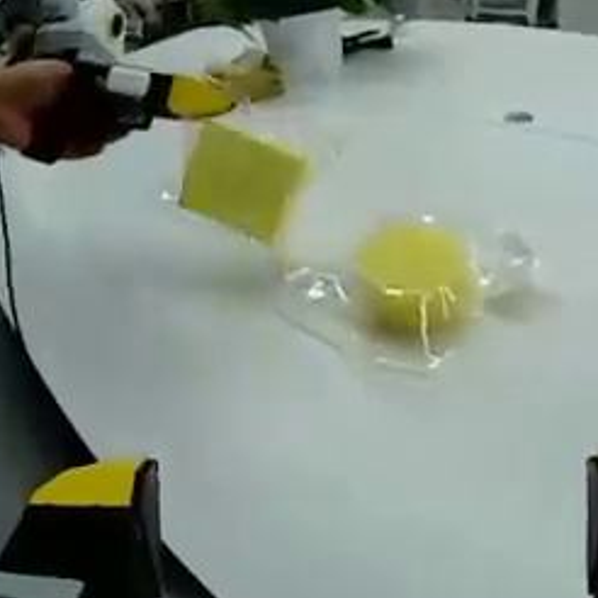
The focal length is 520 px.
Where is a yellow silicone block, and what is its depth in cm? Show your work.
Location: (246, 181)
Opposite edges: (223, 223), (259, 140)
Span in pixels = sqrt((259 - 223)^2 + (223 - 140)^2) = 90 px
Real span: about 6.7 cm
Depth = focal length * real span / span in pixels = 520 * 6.7 / 90 = 38.7 cm
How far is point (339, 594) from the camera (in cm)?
19.7
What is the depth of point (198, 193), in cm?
36.7
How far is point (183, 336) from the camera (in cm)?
36.6
